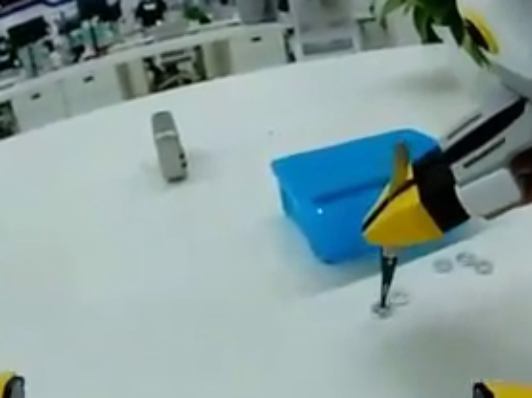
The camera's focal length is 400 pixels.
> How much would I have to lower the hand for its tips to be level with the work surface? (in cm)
The drop is 10.5 centimeters.
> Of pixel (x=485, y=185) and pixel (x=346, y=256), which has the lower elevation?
Pixel (x=346, y=256) is lower.
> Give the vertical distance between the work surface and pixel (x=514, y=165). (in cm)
Its height is 12.4 centimeters.
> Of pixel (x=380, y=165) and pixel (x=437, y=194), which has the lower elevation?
It's pixel (x=380, y=165).
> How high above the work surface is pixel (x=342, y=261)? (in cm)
It's 0.0 centimeters up.
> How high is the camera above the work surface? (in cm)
It's 20.8 centimeters up.
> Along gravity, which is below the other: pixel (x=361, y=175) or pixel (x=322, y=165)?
Pixel (x=361, y=175) is lower.
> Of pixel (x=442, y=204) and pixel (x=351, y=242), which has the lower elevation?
It's pixel (x=351, y=242).
